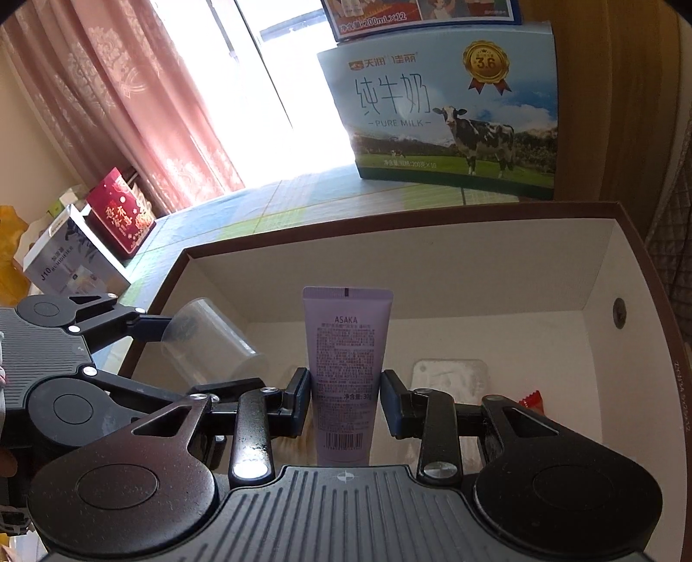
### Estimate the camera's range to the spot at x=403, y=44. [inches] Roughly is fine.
10

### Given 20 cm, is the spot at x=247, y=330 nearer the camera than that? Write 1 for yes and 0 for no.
0

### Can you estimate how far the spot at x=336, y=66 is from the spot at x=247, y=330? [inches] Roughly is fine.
13

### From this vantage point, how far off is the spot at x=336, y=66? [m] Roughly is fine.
0.31

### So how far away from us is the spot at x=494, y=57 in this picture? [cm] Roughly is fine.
22

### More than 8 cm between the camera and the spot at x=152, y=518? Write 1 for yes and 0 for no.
0

